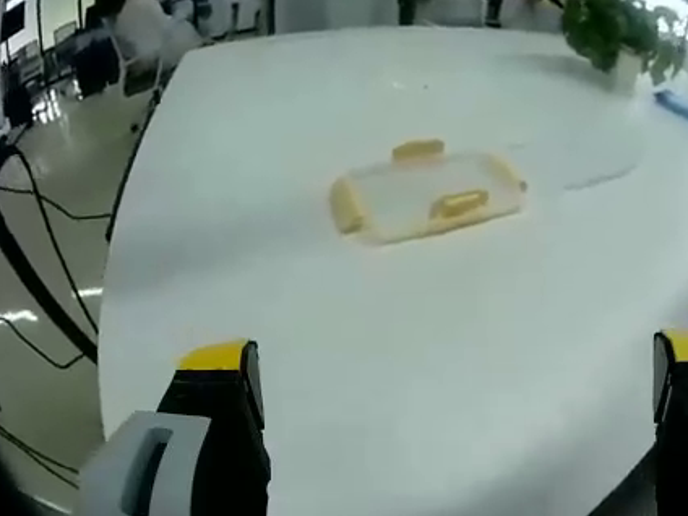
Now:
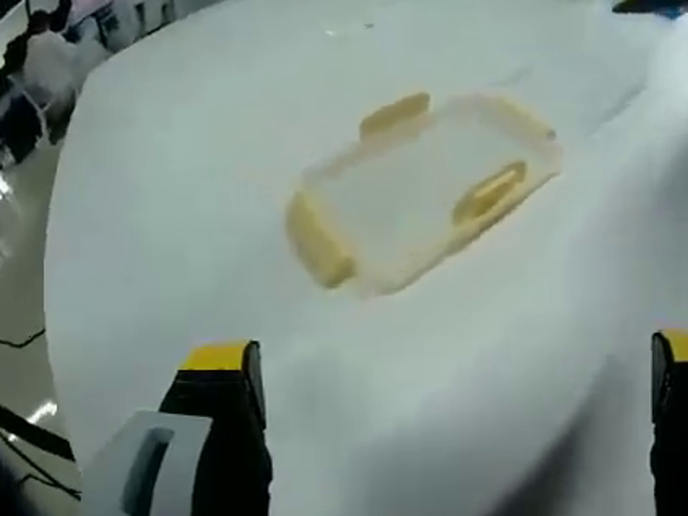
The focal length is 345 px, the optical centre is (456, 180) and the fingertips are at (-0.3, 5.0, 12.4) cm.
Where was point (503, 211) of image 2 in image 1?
[470, 222]
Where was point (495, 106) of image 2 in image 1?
[491, 160]
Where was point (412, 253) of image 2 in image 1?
[402, 228]
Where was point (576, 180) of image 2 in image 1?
[529, 218]
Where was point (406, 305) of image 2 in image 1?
[386, 254]
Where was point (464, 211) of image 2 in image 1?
[437, 210]
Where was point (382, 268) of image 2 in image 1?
[379, 231]
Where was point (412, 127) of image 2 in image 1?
[429, 161]
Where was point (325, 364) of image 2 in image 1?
[328, 282]
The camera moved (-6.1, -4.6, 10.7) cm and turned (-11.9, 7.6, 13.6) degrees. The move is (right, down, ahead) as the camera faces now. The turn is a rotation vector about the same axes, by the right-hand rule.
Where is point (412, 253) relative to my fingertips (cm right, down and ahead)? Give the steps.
In image 1: (402, 228)
Lens distortion: small
Corrected for the turn = (402, 228) rotated by (11.9, -7.6, -13.6) degrees = (360, 174)
Shift in y = 174 - 253 = -79 px
Pixels from centre = 174 - 180 = -6 px
Depth = (focal length * move down - pixels from centre * move ahead) / shift = (345 * (-4.6) - (-6) * 10.7) / (-79) = (-1587 - (-64.2)) / (-79) = -1522.8 / (-79) = 19.3 cm
Right of the camera = (x - centre x) * depth / focal length = (412 - 456) * 19.3 / 345 = -2.5 cm
Down from the camera = (y - centre y) * depth / focal length = (253 - 180) * 19.3 / 345 = 4.1 cm
From the fingertips = (right, down, depth) - fingertips = (-2.5, 4.1, 19.3) - (-0.3, 5.0, 12.4) = (-2.2, -0.9, 6.9) cm
Between the fingers? no
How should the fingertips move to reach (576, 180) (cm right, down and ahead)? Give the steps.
In image 1: (529, 218)
Lens distortion: small
Corrected for the turn = (529, 218) rotated by (11.9, -7.6, -13.6) degrees = (481, 134)
Shift in x = 481 - 576 = -95 px
Pixels from centre = 481 - 456 = 25 px
Depth = (focal length * move right - pixels from centre * move ahead) / shift = (345 * (-6.1) - 25 * 10.7) / (-95) = (-2104.5 - 267.5) / (-95) = -2372 / (-95) = 25.0 cm
Right of the camera ~ 9.1 cm
Down from the camera ~ 0.0 cm
From the fingertips = (right, down, depth) - fingertips = (9.1, 0.0, 25.0) - (-0.3, 5.0, 12.4) = (9.4, -5.0, 12.6) cm
Between the fingers? no
